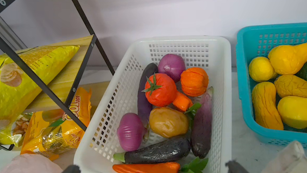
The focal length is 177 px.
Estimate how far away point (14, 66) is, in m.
0.302
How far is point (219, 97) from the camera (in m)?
0.368
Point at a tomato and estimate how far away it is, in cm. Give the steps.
Pixel: (159, 89)
Edges: (145, 94), (176, 85)
Size in pixels = √((176 − 145)² + (94 − 85)²) = 32 px
True size ≈ 7.2 cm
Depth = focal length × true size ÷ size in pixels = 177 × 7.2 ÷ 32 = 39.8 cm
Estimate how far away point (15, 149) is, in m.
0.496
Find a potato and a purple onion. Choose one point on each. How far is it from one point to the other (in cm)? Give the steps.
Potato: pixel (168, 121), depth ≈ 37.4 cm
Purple onion: pixel (130, 131), depth ≈ 36.7 cm
Offset in the image plane ≈ 8.0 cm
Depth offset = 37.4 − 36.7 = 0.7 cm
Total distance = √(offset in the image plane² + depth offset²) = √(8.0² + 0.7²) = 8.0 cm
